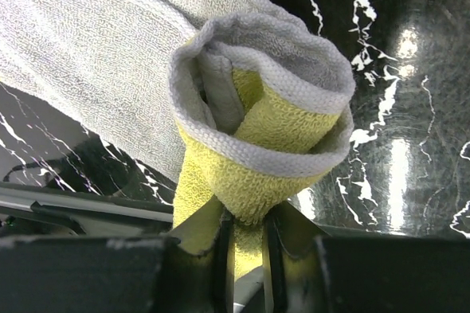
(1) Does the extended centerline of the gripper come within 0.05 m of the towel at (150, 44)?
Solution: No
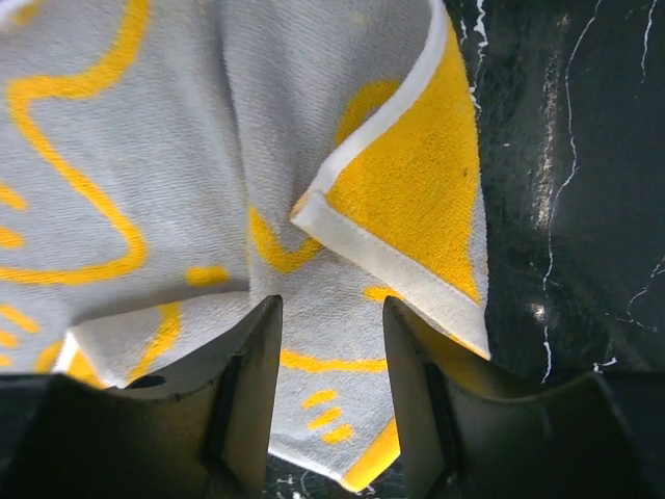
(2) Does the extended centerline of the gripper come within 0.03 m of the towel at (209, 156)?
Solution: No
